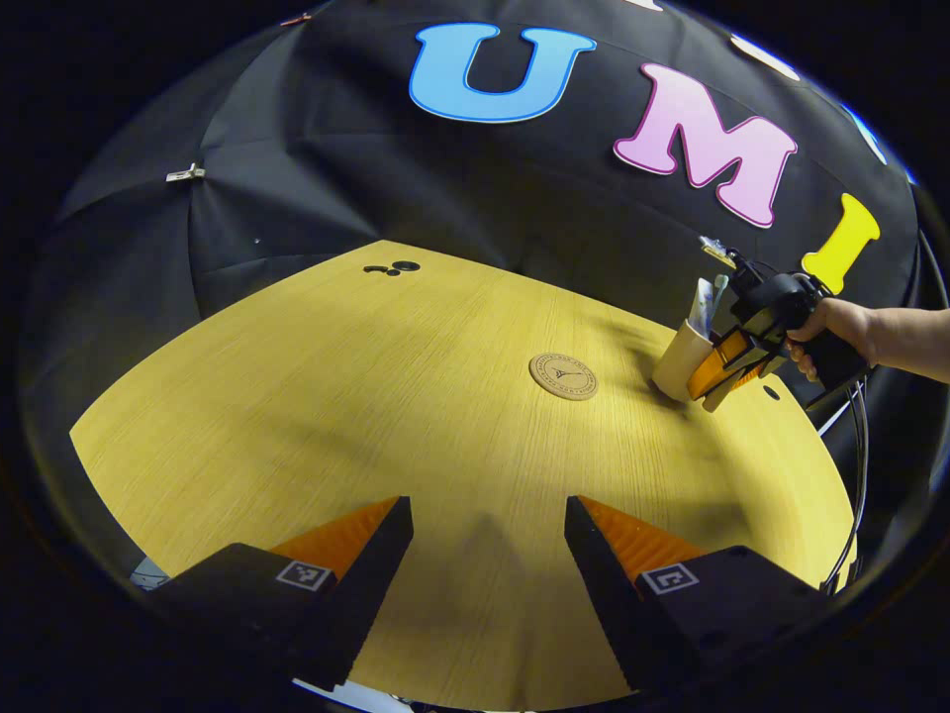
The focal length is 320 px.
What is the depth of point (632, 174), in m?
0.43
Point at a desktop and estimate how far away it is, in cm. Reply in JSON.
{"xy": [375, 396], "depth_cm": 27.4}
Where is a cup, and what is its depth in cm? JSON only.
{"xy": [682, 361], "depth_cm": 36.0}
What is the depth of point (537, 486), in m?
0.24
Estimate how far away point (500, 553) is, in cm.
18.1
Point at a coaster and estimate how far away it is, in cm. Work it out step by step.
Position in the image: (563, 376)
Endpoints: (528, 364), (597, 387)
Size in pixels = √((597 - 528)² + (387 - 364)²) = 73 px
Physical size ≈ 9.2 cm
Depth = focal length · physical size / size in pixels = 320 · 9.2 / 73 = 40.3 cm
